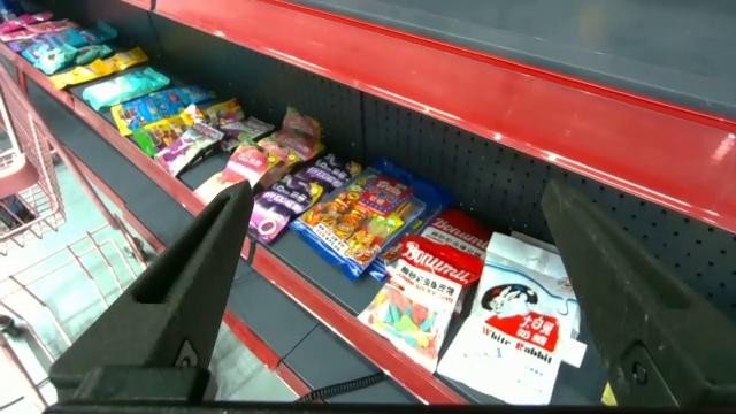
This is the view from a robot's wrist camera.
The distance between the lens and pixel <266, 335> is 97 cm.
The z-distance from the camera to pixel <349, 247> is 60 cm.
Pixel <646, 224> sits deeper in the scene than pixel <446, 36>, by 30 cm.
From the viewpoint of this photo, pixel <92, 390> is 6 cm away.
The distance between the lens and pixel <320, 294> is 58 cm.
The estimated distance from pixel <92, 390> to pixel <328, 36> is 24 cm.
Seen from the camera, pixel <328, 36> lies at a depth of 25 cm.
